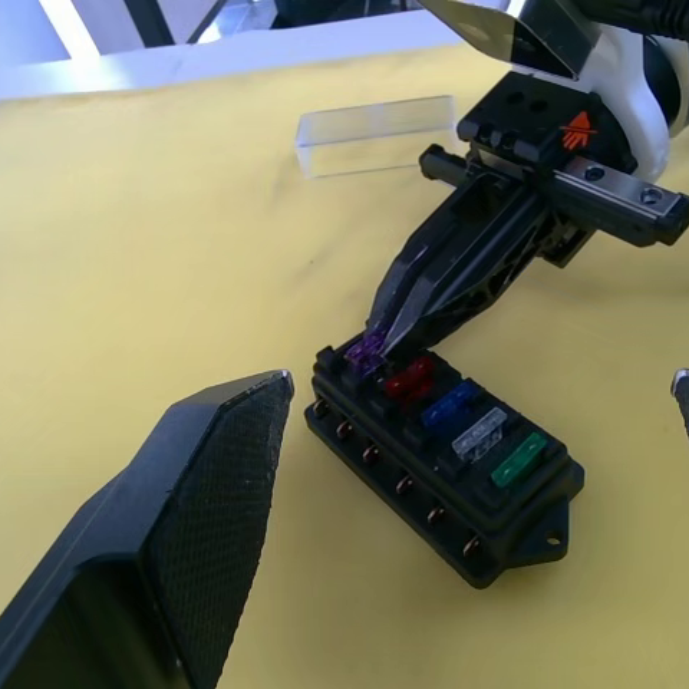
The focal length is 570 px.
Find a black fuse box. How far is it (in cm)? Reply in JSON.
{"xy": [484, 498], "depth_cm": 15.7}
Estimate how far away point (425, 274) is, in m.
0.179
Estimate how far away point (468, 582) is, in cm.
16.6
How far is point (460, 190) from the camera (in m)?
0.189
